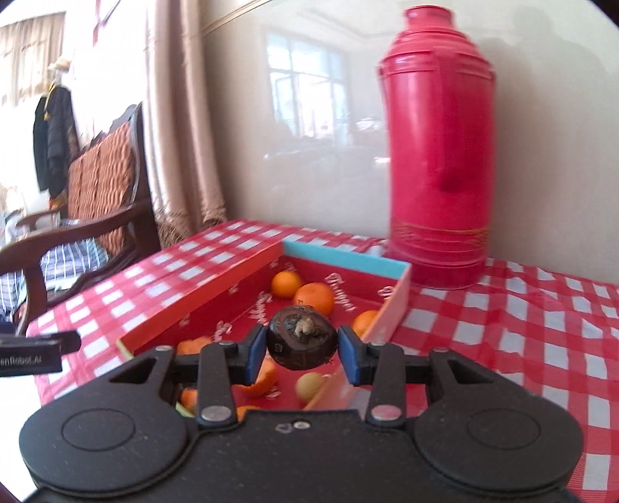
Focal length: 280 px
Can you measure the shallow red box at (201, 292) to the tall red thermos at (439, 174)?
274 mm
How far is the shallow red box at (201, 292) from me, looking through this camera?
272 mm
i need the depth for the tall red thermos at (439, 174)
272 mm
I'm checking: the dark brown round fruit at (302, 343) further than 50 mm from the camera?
yes
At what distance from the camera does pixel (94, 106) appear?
1276 mm
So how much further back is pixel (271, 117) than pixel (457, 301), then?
265 mm
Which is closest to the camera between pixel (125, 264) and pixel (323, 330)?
pixel (323, 330)
